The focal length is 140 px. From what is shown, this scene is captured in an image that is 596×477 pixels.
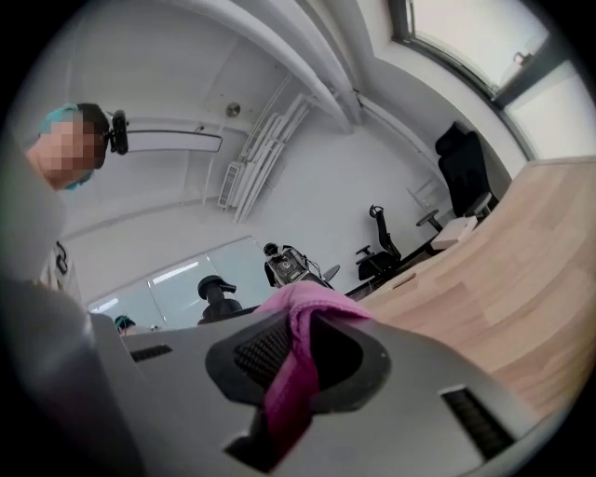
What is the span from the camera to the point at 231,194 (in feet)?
7.767

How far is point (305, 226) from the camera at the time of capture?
253.2cm

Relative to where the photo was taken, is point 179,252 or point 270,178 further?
point 270,178

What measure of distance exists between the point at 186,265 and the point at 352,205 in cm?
283.5

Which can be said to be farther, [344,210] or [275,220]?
[275,220]

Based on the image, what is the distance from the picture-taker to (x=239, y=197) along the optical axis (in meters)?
2.526

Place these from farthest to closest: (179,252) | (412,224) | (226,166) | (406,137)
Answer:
(226,166), (179,252), (412,224), (406,137)

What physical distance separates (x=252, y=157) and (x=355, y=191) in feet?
5.843

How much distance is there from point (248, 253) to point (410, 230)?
2828 millimetres

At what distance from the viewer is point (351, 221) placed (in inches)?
81.57

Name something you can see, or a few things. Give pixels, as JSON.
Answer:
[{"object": "cloth", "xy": [292, 364]}]

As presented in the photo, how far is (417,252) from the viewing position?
5.362 ft

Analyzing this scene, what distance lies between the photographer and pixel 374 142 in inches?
62.24

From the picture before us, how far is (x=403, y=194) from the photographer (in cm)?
158.3

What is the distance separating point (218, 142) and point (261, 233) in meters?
2.135

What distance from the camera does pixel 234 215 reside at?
3.088 m

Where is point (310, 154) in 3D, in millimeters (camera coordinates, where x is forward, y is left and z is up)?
(2135, -152, 1409)

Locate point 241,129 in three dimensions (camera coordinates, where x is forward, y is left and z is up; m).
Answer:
(1.822, 0.957, 1.742)
